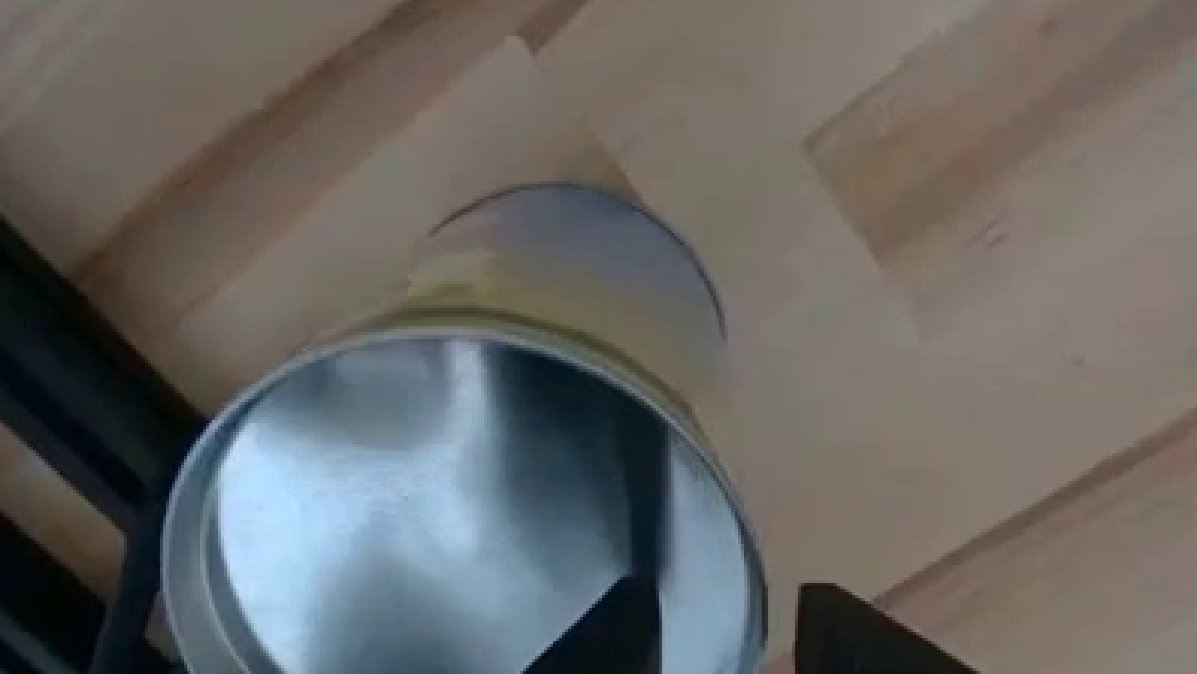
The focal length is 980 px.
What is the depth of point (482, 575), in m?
0.123
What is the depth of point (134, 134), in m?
0.182
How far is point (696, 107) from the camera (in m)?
0.178
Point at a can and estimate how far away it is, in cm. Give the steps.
Position in the image: (397, 509)
Edges: (170, 505), (728, 484)
Size in the image = √((728 - 170)² + (505 - 484)²) = 558 px
True size ≈ 6.4 cm
Distance from the camera = focal length · true size / size in the image = 980 · 6.4 / 558 = 11.2 cm
